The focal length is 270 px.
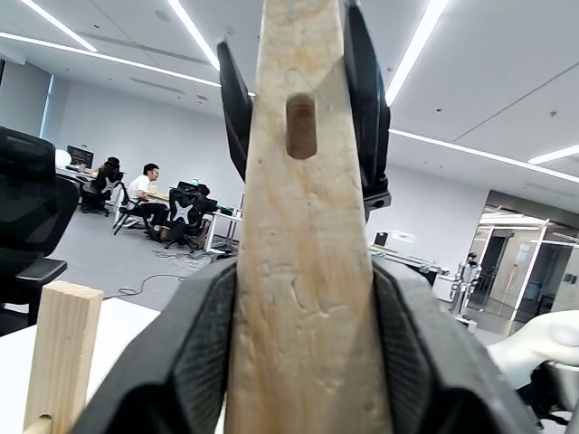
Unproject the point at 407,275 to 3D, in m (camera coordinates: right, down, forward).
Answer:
(0.030, 0.010, 0.076)

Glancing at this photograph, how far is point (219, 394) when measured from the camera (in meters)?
0.072

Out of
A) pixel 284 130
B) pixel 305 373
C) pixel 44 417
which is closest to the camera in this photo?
pixel 305 373

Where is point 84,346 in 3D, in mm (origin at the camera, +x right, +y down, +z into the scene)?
(-179, 90, 229)

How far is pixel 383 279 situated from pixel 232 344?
0.045 m

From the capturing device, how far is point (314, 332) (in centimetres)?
7.3

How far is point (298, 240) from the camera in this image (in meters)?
0.081

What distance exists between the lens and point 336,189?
0.088 m

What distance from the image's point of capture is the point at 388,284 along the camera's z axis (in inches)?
2.84

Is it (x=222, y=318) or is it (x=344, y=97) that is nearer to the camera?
(x=222, y=318)

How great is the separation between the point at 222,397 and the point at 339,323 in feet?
0.122

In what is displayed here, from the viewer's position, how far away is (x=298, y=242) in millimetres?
81

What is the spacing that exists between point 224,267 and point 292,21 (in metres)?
0.109

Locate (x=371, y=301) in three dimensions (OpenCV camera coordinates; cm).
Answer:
(2.0, 1.7, 7.6)

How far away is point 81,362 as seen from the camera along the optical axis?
0.228 metres

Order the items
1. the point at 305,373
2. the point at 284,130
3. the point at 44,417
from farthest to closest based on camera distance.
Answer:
the point at 44,417
the point at 284,130
the point at 305,373

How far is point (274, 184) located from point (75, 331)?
23.8cm

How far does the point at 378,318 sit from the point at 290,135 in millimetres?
70

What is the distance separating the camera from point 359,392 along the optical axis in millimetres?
68

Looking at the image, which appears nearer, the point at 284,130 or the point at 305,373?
the point at 305,373

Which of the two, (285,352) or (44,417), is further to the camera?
(44,417)

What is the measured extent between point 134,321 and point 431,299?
2.336 ft

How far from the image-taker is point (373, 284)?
0.256ft
